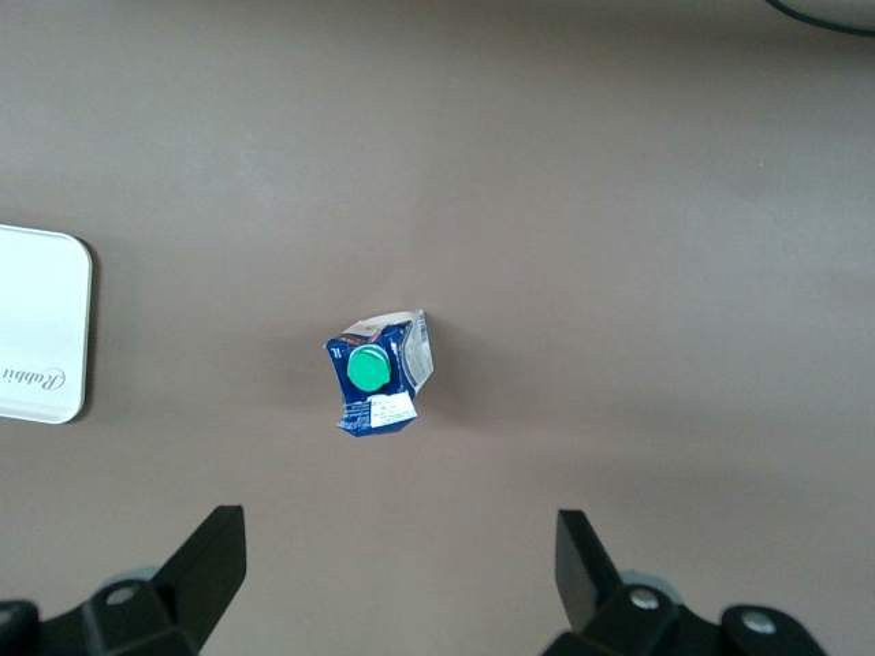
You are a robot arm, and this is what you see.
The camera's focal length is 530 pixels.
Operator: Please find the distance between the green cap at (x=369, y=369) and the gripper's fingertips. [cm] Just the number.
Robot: 25.1
